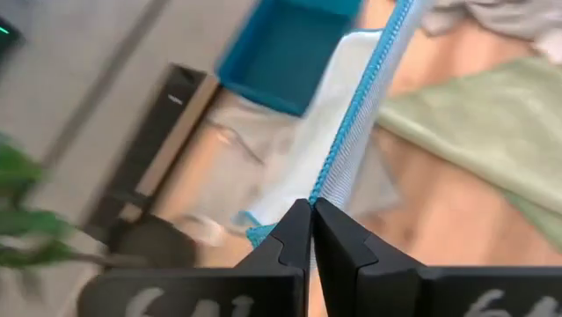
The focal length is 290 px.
the point at (x=40, y=58) depth	2.003 meters.
depth reading for the point at (x=92, y=71)	1.870 meters.
farther from camera (the point at (x=519, y=52) vs the point at (x=120, y=181))	The point at (x=120, y=181).
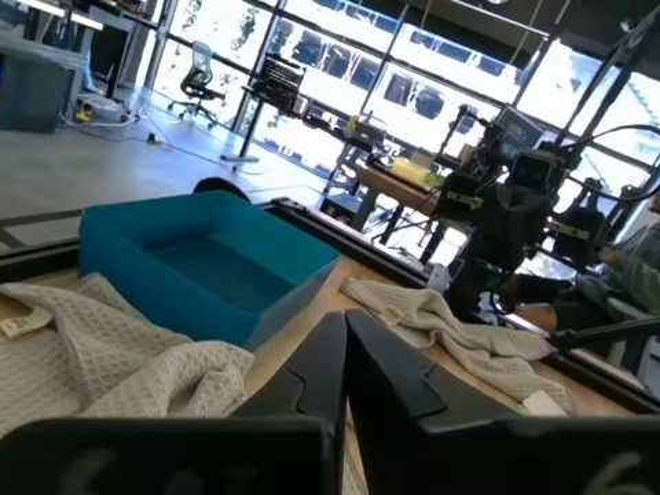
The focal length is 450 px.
the point at (x=413, y=76) depth	3.926 meters.
depth reading for the point at (x=3, y=153)	2.632 meters.
farther from camera (the point at (x=107, y=337) vs the point at (x=414, y=110))	The point at (x=414, y=110).
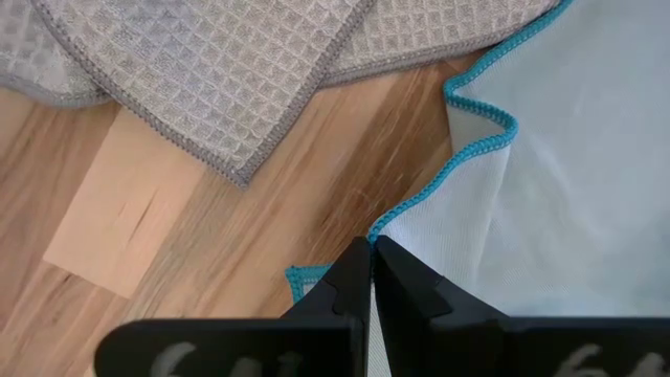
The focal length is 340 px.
the point at (x=431, y=132) depth	0.164 meters.
depth reading for the point at (x=466, y=164)	0.158 meters.
farther from camera (the point at (x=575, y=304) vs the point at (x=619, y=125))	The point at (x=575, y=304).
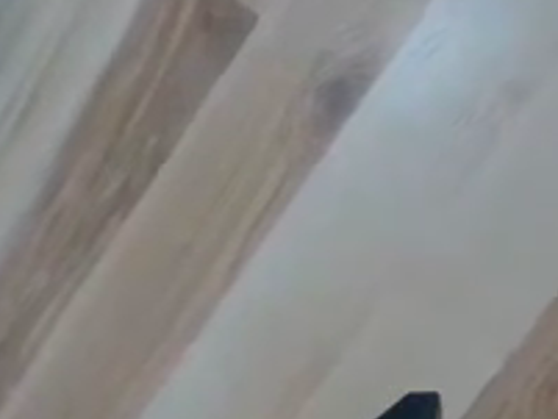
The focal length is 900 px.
the point at (x=395, y=306) depth	0.291 meters.
depth reading for the point at (x=90, y=15)	0.328 meters.
